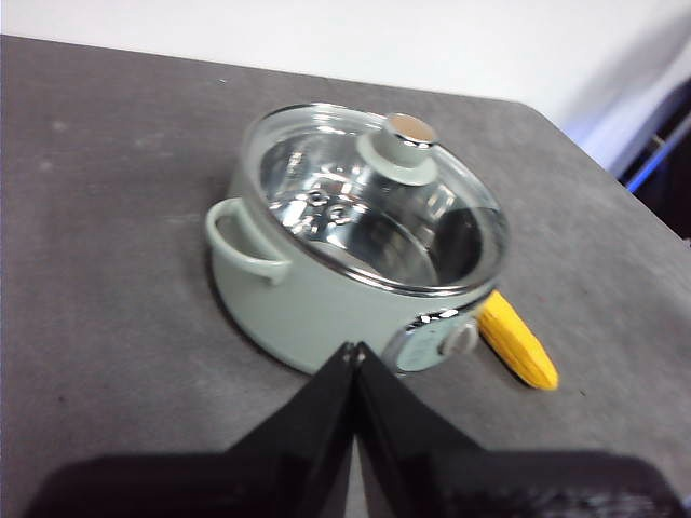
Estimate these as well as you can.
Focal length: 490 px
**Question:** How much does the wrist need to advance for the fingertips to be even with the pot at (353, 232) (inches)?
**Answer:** 15.5 in ahead.

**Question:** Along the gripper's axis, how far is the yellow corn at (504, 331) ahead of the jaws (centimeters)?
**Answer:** Around 32.8 cm to go.

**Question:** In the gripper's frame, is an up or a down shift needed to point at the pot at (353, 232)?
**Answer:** For pointing at the pot at (353, 232), the required vertical shift in the gripper's own frame is down.

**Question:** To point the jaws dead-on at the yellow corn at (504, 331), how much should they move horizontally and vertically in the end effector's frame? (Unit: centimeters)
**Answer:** It's 15.4 cm to the right and 17.2 cm down.

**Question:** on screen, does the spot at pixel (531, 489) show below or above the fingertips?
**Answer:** The spot at pixel (531, 489) appears below the fingertips in the camera image.

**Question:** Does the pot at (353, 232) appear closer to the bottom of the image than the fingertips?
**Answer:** No.

